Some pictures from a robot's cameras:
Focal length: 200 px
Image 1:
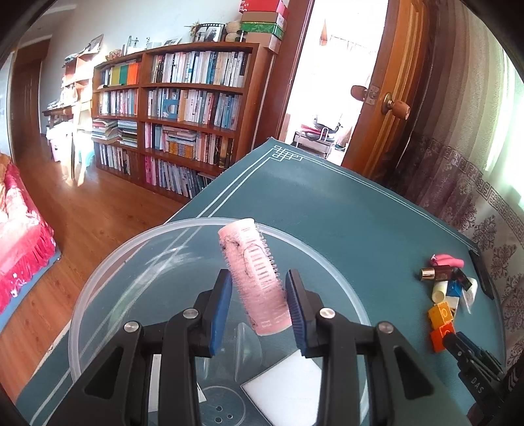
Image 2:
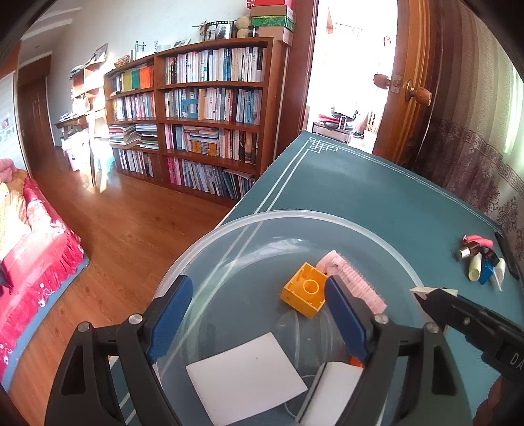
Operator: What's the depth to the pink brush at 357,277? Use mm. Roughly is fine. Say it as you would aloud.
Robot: One hundred forty-seven millimetres
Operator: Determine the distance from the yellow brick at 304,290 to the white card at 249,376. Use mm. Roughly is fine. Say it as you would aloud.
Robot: Seventy-six millimetres
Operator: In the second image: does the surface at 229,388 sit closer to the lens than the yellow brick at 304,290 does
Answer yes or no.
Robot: Yes
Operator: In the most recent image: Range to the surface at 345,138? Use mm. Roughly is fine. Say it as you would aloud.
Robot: Two thousand five hundred eighty-one millimetres
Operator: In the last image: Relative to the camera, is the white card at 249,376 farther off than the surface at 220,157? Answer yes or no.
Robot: No
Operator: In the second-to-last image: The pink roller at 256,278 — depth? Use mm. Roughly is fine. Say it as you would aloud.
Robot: One hundred fourteen millimetres
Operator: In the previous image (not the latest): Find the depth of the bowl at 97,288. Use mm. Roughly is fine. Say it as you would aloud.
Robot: One hundred eleven millimetres
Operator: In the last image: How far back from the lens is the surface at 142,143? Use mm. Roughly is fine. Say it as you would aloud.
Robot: One thousand three hundred eighty-one millimetres
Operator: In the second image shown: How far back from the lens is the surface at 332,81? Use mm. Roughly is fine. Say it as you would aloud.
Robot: Two thousand four hundred four millimetres
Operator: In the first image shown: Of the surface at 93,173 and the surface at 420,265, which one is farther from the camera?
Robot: The surface at 93,173
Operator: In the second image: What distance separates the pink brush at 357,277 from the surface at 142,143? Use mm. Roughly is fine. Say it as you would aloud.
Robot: One thousand seven hundred sixty-seven millimetres
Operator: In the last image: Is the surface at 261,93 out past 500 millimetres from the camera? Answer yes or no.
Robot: Yes
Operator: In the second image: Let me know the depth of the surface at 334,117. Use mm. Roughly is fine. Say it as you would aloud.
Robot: Two thousand three hundred seventy-two millimetres
